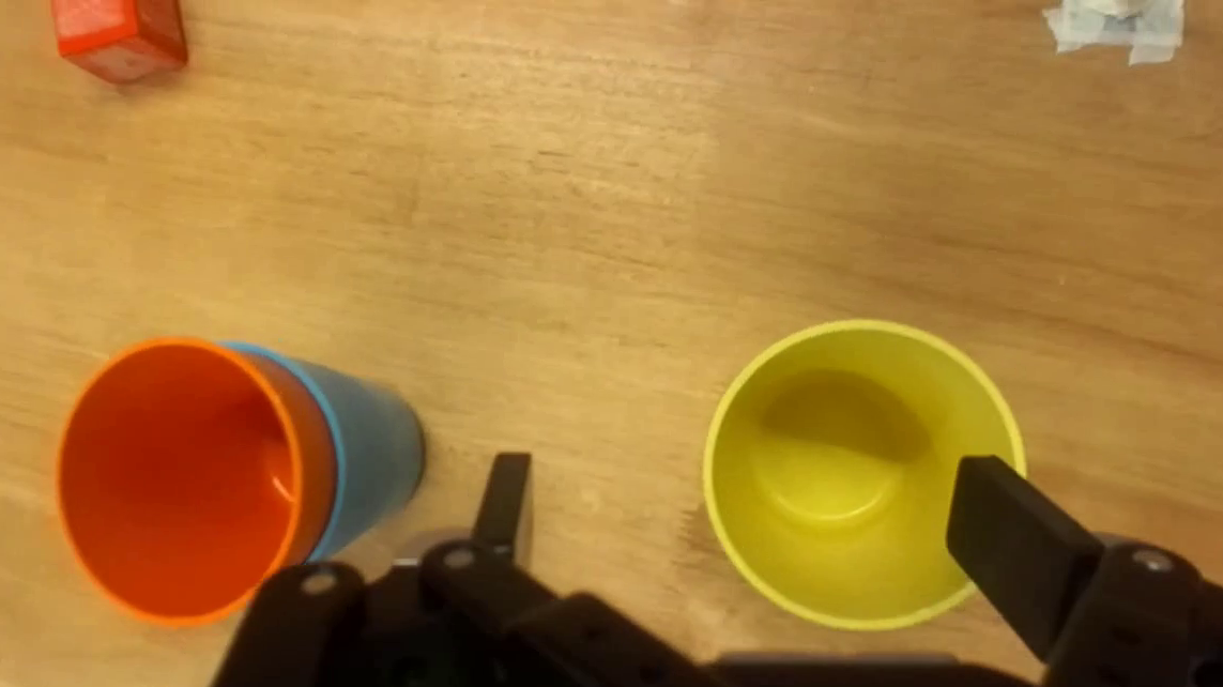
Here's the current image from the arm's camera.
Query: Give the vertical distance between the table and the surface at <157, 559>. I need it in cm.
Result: Its height is 8.5 centimeters.
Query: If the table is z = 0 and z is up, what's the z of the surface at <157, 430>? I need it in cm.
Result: It's 7.4 centimeters up.
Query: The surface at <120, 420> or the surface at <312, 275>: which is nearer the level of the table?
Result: The surface at <312, 275> is lower.
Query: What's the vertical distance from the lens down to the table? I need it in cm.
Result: The camera is at 29.0 centimeters.
